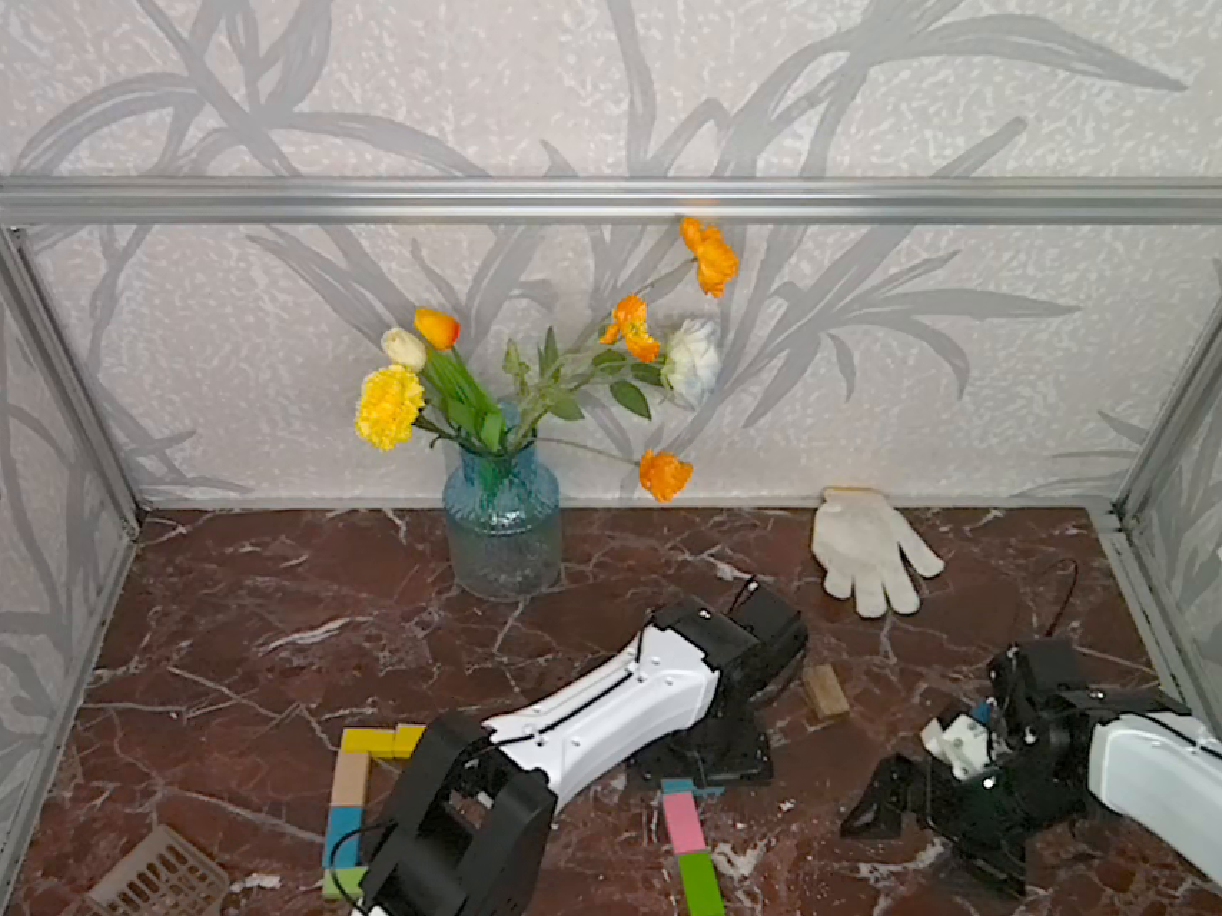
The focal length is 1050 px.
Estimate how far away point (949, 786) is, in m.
0.82
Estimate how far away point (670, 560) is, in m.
1.19
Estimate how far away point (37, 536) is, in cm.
109.7
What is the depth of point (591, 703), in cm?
67.3
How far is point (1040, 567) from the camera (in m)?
1.18
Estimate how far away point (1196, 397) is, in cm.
111.6
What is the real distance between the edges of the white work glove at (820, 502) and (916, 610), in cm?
16.9
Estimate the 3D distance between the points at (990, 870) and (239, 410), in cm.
88.7
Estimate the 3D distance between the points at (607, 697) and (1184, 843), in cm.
34.0
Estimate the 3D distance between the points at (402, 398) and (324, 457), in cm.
33.5
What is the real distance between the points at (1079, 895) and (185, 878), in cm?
79.7
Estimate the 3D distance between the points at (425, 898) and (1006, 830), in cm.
43.3
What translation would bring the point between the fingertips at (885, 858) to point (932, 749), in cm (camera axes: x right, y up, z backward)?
4.0, 9.2, 0.1
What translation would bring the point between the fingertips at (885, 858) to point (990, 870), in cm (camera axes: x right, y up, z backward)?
5.8, 1.0, 8.1
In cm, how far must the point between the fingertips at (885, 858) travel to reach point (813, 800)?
11.6
